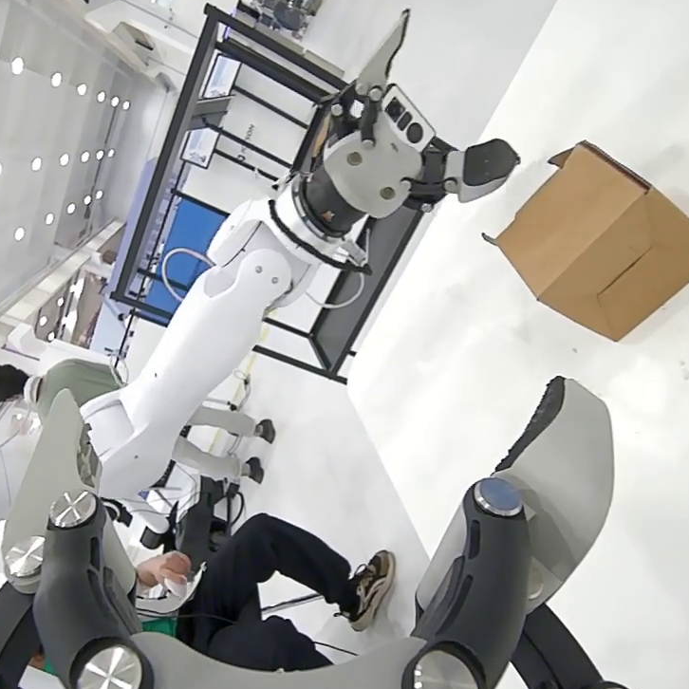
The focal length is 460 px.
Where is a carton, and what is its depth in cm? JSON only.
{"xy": [608, 244], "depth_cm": 26.8}
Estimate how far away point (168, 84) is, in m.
5.444
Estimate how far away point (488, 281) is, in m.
0.472
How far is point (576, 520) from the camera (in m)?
0.078
